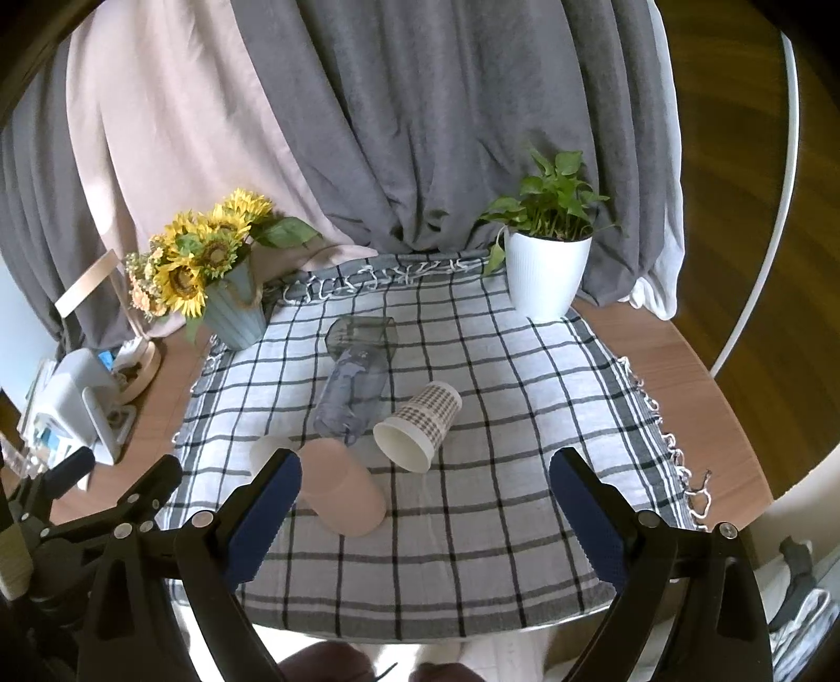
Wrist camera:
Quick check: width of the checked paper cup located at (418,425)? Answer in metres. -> Maybe 0.060 metres.
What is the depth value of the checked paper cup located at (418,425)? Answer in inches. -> Close to 12.8 inches.
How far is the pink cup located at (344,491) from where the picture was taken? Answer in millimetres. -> About 248 millimetres.
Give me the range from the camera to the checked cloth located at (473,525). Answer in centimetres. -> The checked cloth located at (473,525) sits about 30.2 centimetres away.
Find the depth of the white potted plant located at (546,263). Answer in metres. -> Close to 0.427 metres.
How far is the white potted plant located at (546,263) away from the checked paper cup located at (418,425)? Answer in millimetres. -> About 294 millimetres apart.
